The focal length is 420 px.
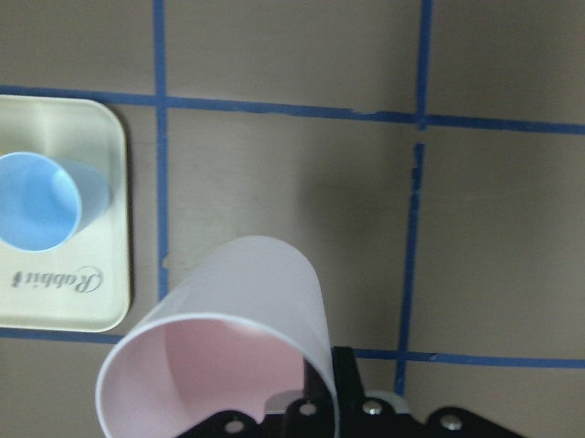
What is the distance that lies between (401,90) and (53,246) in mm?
323

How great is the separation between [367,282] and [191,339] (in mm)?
240

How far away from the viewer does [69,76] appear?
38.3cm

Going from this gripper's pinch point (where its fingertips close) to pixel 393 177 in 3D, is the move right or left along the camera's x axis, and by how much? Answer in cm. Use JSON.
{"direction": "right", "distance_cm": 8.2}

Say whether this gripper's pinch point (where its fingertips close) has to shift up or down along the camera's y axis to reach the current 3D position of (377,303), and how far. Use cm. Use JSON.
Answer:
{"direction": "down", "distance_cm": 2.6}

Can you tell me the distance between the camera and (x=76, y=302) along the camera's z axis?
41.8 centimetres

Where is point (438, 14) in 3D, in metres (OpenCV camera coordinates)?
(0.129, -0.187, 0.382)

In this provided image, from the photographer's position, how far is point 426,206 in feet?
1.349

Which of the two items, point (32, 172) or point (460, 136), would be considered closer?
point (32, 172)

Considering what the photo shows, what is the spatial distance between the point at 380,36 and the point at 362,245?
195 millimetres

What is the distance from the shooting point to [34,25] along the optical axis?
0.375m

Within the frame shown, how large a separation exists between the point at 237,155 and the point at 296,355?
228 mm

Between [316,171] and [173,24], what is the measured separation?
18.4cm

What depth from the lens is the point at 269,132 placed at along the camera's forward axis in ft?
1.300

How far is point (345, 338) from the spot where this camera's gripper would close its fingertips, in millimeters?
282

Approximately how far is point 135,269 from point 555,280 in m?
0.419

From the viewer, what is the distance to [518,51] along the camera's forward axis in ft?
1.276

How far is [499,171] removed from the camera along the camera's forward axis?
40.7cm

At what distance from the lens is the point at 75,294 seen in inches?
16.38

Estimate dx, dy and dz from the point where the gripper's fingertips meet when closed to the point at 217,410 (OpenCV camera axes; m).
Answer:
(-0.049, 0.033, 0.041)

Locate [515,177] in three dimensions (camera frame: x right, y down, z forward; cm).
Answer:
(21.2, -4.2, 40.8)

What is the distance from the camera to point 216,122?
394mm

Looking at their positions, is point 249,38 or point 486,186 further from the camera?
point 486,186

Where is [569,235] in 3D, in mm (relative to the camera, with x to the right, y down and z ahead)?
(271, 15, 419)

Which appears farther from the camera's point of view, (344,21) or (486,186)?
(486,186)
